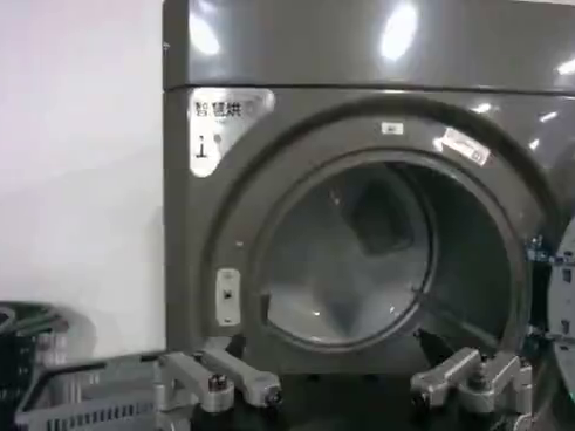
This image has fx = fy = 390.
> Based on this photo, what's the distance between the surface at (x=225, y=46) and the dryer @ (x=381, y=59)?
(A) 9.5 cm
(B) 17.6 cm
(A)
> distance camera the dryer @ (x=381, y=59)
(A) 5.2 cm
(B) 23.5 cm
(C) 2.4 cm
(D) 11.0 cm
(B)
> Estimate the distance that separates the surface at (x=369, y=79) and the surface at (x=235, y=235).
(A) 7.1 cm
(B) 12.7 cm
(B)
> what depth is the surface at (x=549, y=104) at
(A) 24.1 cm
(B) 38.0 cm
(A)
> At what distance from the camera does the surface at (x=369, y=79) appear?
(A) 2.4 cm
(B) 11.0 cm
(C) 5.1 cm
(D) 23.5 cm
(D)
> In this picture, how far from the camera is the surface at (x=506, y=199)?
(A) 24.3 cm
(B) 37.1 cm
(A)
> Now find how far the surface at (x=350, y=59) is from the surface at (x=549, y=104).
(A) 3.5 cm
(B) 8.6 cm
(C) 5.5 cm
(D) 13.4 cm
(D)
